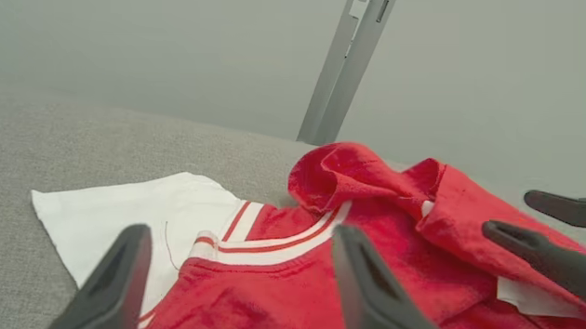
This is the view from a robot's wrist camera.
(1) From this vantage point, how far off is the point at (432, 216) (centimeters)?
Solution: I'd estimate 29.8 cm.
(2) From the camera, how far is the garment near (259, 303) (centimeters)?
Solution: The garment near (259, 303) sits about 22.6 cm away.
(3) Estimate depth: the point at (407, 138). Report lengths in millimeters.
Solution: The point at (407, 138) sits about 898 mm away.
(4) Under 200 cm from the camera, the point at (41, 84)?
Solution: yes
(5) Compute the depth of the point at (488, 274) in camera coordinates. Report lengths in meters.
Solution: Somewhere near 0.296 m.
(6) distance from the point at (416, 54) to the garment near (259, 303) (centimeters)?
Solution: Roughly 68.0 cm in a straight line.
